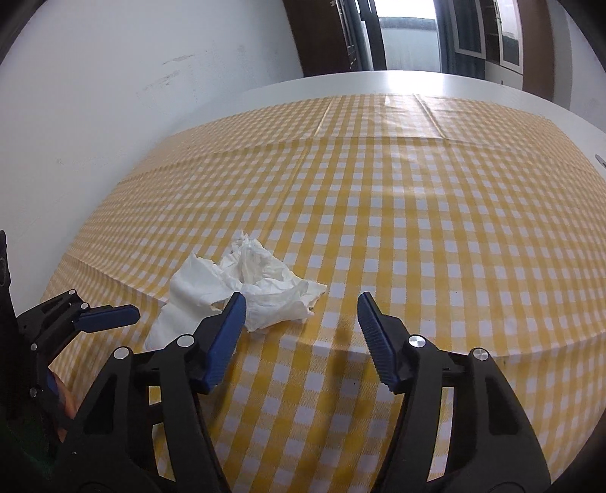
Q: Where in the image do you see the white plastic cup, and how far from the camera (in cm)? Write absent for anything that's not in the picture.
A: absent
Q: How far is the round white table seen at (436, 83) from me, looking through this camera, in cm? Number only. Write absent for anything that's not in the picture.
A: 45.5
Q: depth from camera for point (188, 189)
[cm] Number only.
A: 32.4
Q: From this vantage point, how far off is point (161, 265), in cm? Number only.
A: 22.5
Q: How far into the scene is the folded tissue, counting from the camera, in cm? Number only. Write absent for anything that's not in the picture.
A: 14.2
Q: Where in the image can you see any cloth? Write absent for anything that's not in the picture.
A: (417, 212)
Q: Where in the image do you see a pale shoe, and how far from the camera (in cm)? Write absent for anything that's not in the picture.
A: absent
